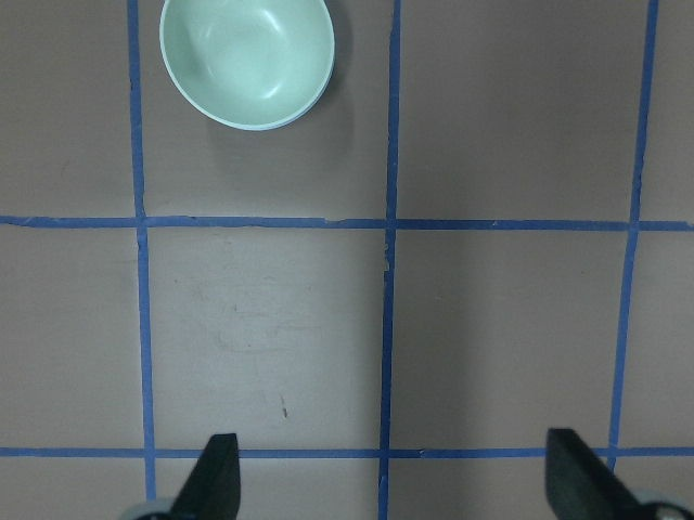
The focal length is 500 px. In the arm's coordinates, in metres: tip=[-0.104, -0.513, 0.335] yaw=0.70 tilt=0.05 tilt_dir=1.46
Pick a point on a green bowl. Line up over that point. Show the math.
Green bowl: at (247, 60)
Going straight down, the gripper lands at: (354, 291)
Gap right in the image ~ -0.093 m
Gap up in the image ~ 0.218 m
Image right, in the arm's axes = (cos(yaw), sin(yaw)) = (cos(0.70), sin(0.70)) = (0.765, 0.644)
Image up, in the arm's axes = (-sin(yaw), cos(yaw)) = (-0.644, 0.765)
Move = gap right * image right + gap up * image up = -0.093 * (0.765, 0.644) + 0.218 * (-0.644, 0.765) = (-0.212, 0.107) m
Target = tip + move = (-0.104, -0.513) + (-0.212, 0.107) = (-0.316, -0.406) m
Distance to move = sqrt((-0.212)**2 + 0.107**2) = 0.237 m
Lined up before moving (within 0.02 m)? 0.237 >= 0.02, so no
